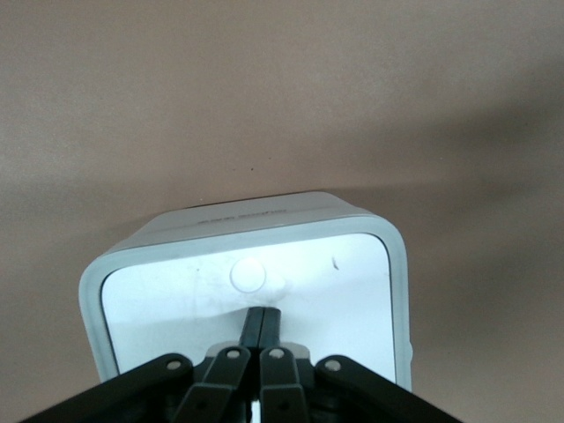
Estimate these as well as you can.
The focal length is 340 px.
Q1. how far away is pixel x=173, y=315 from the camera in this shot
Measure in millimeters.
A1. 150 mm

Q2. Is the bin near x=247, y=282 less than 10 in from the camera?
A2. yep

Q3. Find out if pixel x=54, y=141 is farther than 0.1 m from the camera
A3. yep

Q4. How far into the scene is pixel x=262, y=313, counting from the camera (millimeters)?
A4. 155 mm

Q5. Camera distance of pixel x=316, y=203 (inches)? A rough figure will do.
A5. 8 in

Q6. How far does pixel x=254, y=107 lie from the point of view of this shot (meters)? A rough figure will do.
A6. 0.25 m

